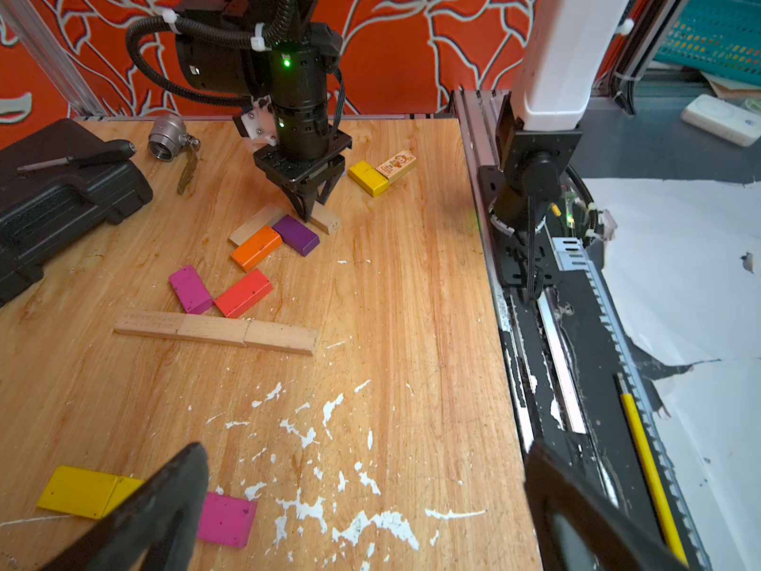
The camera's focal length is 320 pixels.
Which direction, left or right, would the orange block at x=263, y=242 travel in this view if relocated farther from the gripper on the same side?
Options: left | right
left

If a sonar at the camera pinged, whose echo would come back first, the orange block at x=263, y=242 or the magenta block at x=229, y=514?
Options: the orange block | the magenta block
the magenta block

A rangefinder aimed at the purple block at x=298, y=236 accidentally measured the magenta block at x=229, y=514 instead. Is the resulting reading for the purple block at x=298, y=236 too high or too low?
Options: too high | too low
too low

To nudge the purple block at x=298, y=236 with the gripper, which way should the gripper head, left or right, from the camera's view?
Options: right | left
left

